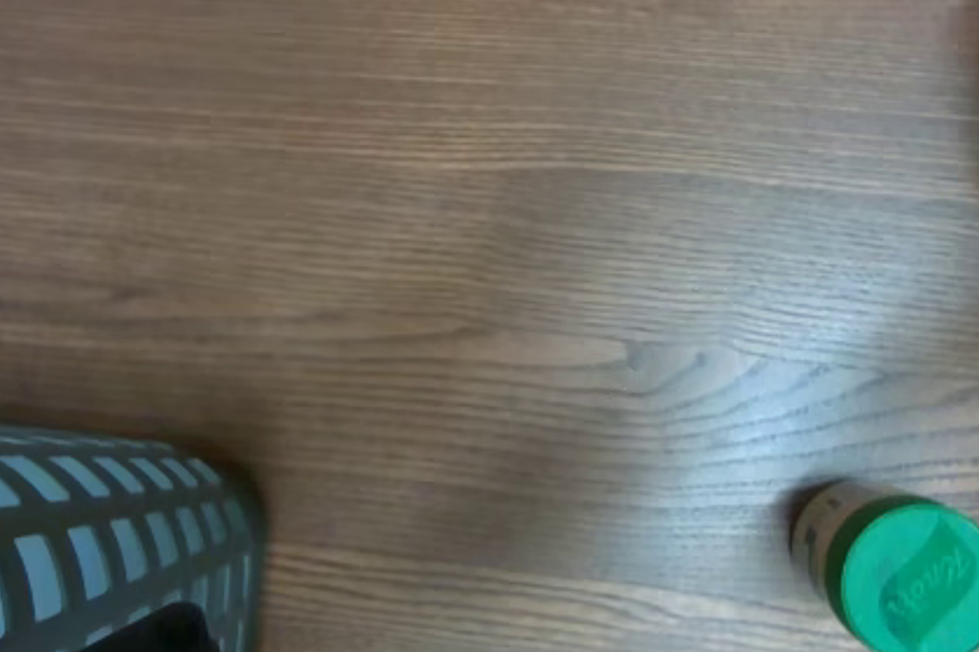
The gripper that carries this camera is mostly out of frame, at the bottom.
Question: which closer to fingertip, the green-capped bottle at (898, 555) or the grey basket at (26, 533)
Answer in a sentence.
Answer: It's the grey basket.

